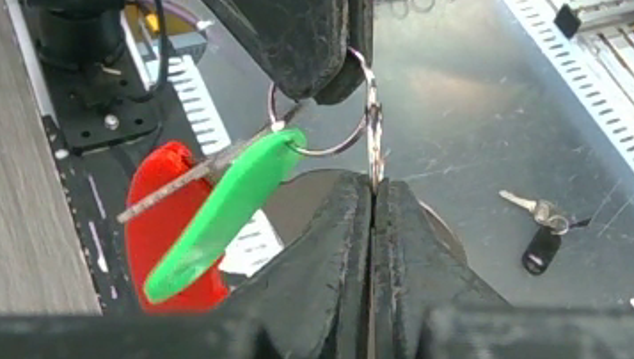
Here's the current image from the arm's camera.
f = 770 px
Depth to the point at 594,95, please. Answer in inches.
28.6 inches.

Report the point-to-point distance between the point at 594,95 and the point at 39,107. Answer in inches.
19.6 inches.

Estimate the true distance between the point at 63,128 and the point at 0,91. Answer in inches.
2.5 inches.

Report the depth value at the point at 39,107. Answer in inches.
23.9 inches.

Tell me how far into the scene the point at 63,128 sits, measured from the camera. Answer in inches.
23.3 inches.

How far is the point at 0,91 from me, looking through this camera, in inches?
23.9 inches.

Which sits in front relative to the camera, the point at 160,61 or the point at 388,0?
The point at 160,61.

